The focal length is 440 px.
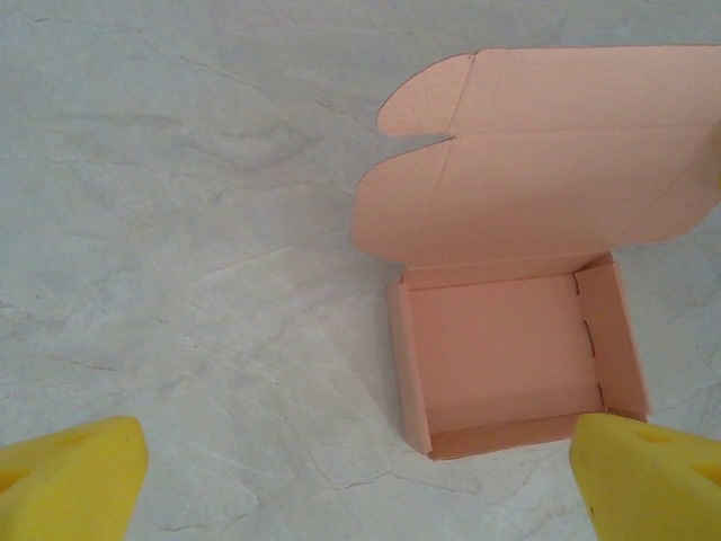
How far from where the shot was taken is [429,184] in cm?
20.7

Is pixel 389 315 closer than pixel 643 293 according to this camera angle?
Yes

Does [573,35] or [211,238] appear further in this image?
[573,35]

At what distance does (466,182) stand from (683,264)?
0.251m

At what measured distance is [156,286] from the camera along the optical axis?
28.4 cm

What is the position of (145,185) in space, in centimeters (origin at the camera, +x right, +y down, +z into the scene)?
(-14.0, -5.8, 29.6)

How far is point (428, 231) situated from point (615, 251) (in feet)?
0.624

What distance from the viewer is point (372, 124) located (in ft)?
1.082

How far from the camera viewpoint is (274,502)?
27.0 centimetres

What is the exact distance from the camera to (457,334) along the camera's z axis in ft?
1.007

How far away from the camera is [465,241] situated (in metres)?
0.254

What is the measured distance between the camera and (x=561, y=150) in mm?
200

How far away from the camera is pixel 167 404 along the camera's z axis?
27.2 cm

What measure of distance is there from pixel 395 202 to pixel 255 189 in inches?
5.12

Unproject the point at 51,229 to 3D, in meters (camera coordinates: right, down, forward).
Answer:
(-0.195, -0.027, 0.281)

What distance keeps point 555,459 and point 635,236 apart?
15.8 cm

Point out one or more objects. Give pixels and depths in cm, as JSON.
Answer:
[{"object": "box", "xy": [507, 349], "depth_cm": 31.0}]
